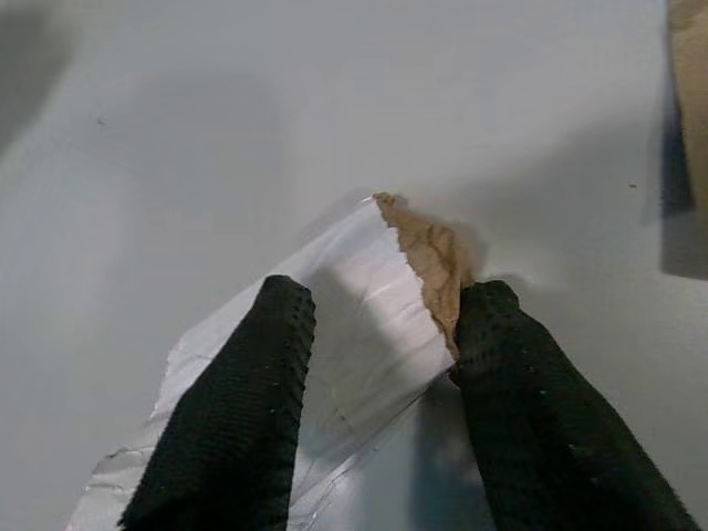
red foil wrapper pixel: not visible
white wrapper in frame: yes
